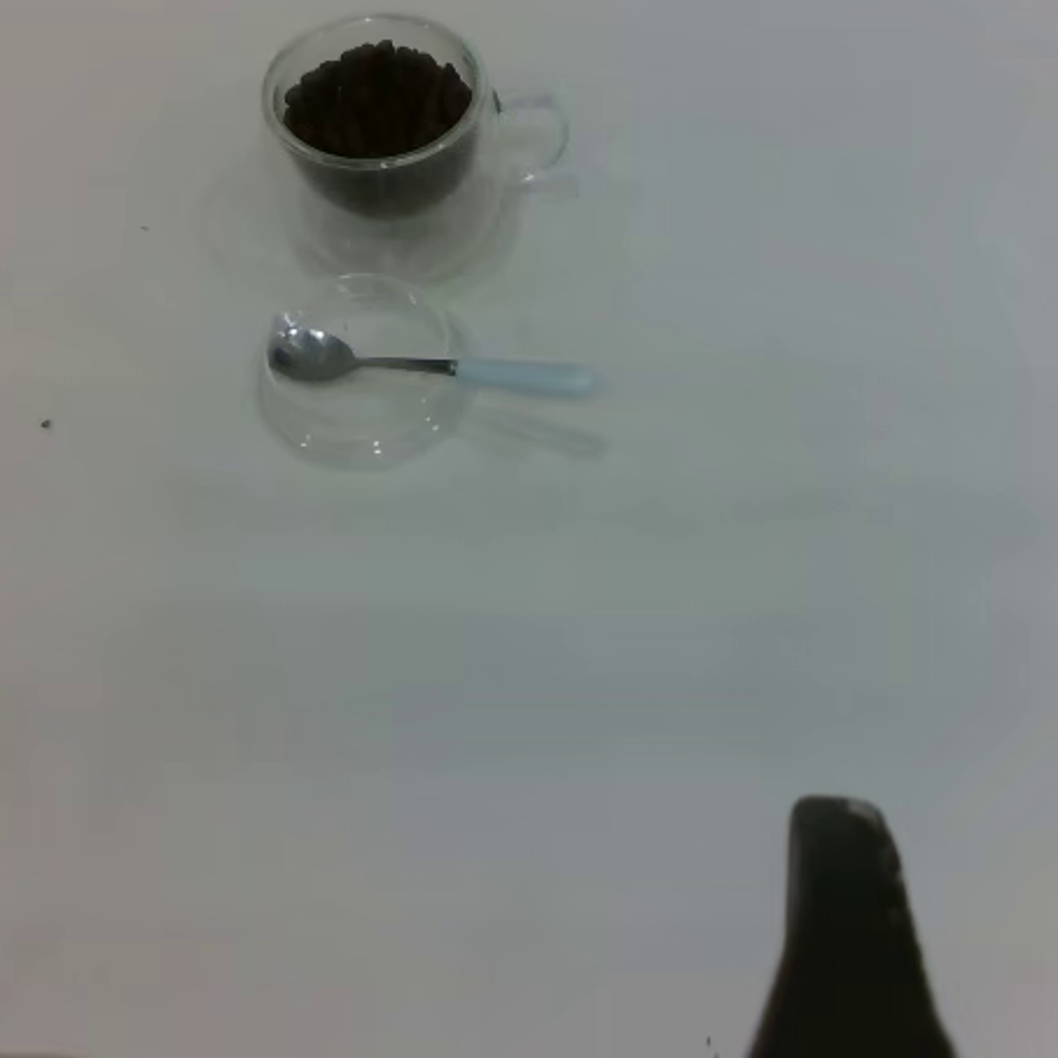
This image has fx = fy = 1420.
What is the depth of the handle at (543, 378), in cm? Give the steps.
True size ≈ 5.6 cm
Edge pixels: (456, 375), (593, 381)
Size in pixels = sqrt((593 - 456)^2 + (381 - 375)^2) = 137 px
Distance = focal length * true size / size in pixels = 1420 * 5.6 / 137 = 58.0 cm
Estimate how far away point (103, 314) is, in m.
0.590
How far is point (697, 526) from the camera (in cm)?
53.5
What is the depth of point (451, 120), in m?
0.567
